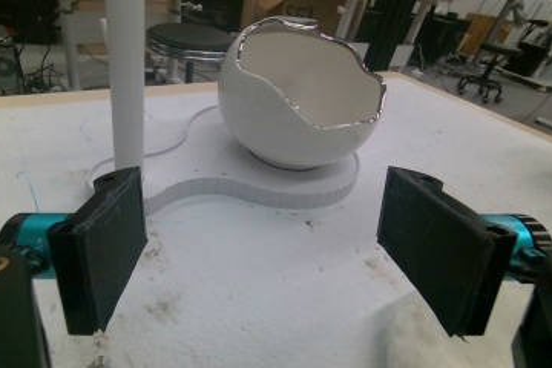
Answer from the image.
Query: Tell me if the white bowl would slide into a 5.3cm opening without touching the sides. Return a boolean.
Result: false
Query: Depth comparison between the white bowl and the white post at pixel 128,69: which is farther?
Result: the white bowl
